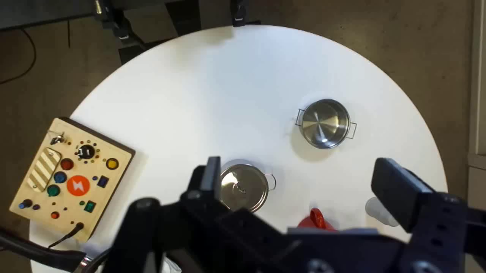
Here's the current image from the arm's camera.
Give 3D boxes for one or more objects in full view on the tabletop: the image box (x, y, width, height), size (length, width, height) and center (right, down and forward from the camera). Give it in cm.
1. silver metal pot: [295, 99, 62, 50]; [9.9, 9.6, 3.1]; [16.4, -2.5, 56.8] cm

